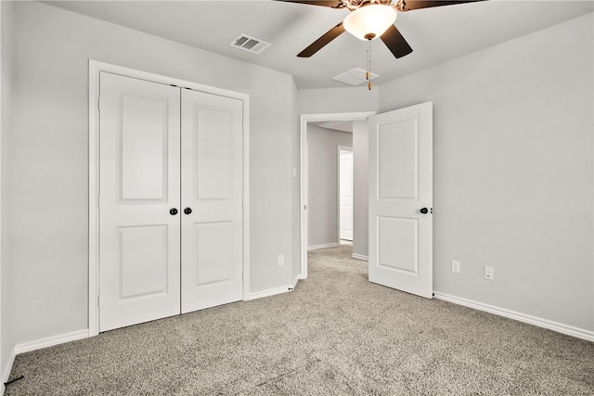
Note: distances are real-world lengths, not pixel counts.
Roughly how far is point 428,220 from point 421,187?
1.14ft

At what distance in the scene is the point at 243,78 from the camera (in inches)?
123

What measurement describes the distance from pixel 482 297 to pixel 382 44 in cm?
250

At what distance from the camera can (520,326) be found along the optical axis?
248 cm

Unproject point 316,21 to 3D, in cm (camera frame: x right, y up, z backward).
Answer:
(15, 137, -237)

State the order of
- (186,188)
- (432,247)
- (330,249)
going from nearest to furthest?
(186,188)
(432,247)
(330,249)

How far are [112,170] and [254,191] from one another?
129 centimetres

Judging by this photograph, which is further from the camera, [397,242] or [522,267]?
[397,242]

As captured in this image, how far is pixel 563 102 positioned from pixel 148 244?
3.52 metres

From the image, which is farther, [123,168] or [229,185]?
[229,185]

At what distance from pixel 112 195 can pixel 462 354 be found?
2.79 meters

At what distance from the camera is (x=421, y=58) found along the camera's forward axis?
9.96ft

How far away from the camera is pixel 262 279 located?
10.6ft

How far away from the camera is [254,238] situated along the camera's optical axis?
126 inches

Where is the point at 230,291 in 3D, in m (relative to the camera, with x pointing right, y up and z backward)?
(-0.65, -0.93, -3.02)

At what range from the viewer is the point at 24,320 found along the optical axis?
2.08 m

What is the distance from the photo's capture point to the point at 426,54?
2.93 m

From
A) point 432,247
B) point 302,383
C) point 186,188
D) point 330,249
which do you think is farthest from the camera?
point 330,249

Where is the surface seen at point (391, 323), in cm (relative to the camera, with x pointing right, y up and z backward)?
(78, -104, -254)

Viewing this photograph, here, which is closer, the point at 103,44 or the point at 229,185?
the point at 103,44

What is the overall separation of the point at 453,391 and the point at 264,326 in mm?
1374

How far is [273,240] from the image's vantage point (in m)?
3.33

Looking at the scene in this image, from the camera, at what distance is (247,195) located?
3.12 meters
